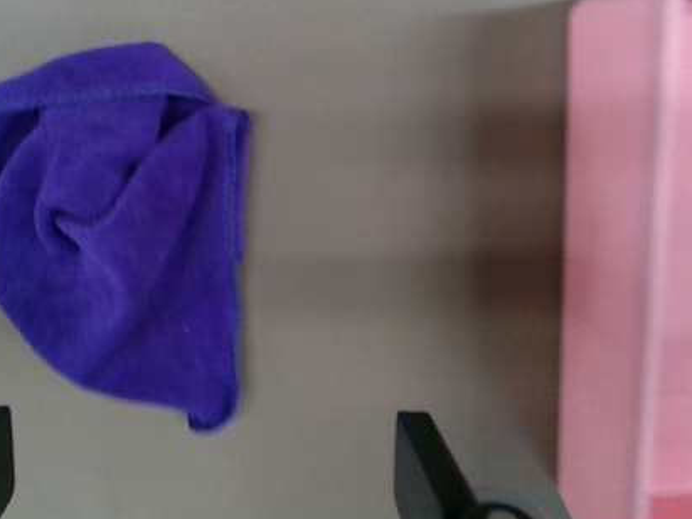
how far forward along the approach axis is the pink bin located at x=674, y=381 relative to the finger tips
Answer in a sentence.
The fingertips would come level with the pink bin after a forward move of 0.204 m.

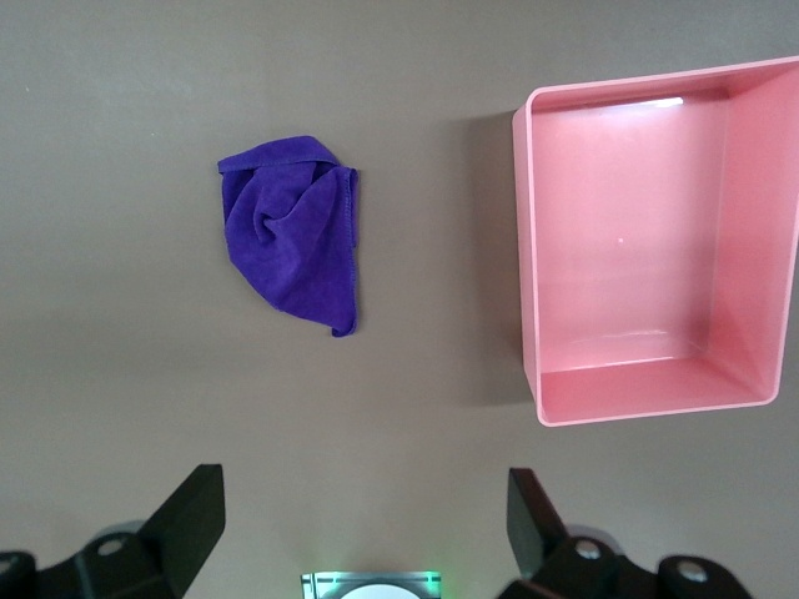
how far forward along the approach axis is the cloth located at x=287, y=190 relative to the finger tips
Answer in a sentence.
The fingertips would come level with the cloth after a forward move of 0.337 m.

